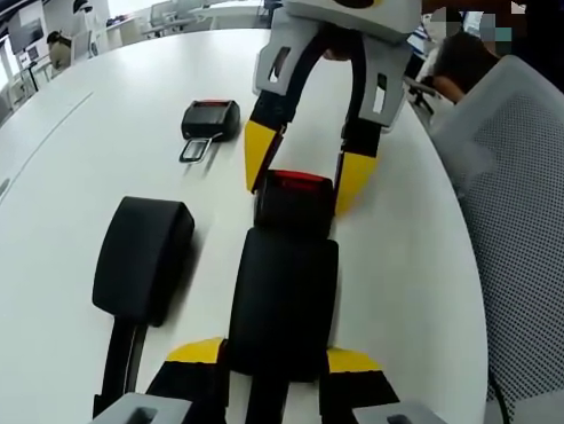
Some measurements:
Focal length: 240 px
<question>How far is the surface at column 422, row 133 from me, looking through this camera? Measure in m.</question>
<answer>Its depth is about 0.266 m.</answer>
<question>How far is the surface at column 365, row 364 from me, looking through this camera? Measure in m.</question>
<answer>Its depth is about 0.079 m.</answer>
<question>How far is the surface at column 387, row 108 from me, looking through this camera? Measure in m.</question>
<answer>Its depth is about 0.139 m.</answer>
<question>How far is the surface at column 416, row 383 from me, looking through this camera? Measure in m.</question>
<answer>Its depth is about 0.108 m.</answer>
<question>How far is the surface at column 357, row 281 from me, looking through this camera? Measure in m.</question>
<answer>Its depth is about 0.148 m.</answer>
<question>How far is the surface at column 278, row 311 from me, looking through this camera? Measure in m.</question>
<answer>Its depth is about 0.102 m.</answer>
